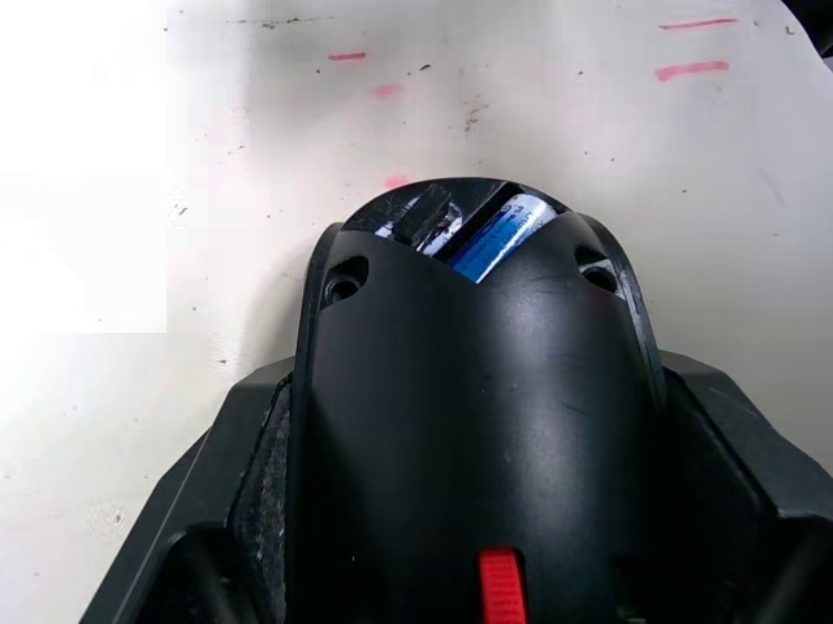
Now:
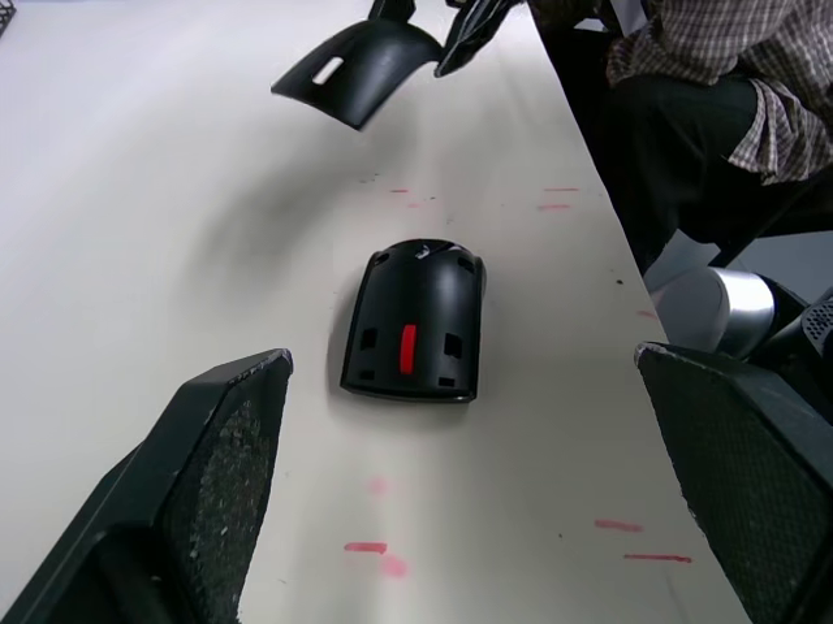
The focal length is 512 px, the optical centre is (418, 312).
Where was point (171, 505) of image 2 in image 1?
on the gripper
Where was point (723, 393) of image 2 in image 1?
on the gripper
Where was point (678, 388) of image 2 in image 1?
on the gripper
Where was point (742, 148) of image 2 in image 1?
out of view
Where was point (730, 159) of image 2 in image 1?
out of view
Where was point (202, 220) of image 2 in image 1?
out of view
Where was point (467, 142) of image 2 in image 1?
out of view
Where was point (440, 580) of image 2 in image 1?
out of view
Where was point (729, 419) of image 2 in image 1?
on the gripper
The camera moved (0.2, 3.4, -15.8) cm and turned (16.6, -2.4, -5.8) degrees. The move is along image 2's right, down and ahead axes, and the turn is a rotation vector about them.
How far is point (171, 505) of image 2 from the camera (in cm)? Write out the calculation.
Same point in image 1: it moves with the camera, so can't triangulate
Depth by eye ~ 5.6 cm
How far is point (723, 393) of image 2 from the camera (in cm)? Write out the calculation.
Same point in image 1: it moves with the camera, so can't triangulate
Depth by eye ~ 7.5 cm
